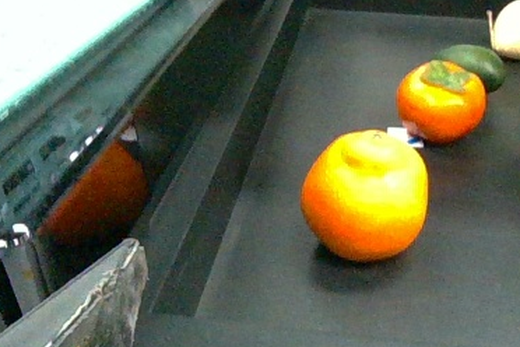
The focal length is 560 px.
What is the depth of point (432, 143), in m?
0.578
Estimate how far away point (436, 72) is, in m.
0.566
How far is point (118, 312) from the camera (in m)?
0.088
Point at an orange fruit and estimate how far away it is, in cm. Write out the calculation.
Pixel: (362, 195)
Opposite edges: (364, 130), (364, 262)
Span in pixels = 262 - 130 = 132 px
Real span ≈ 9.6 cm
Depth = focal length · real span / span in pixels = 560 · 9.6 / 132 = 40.7 cm
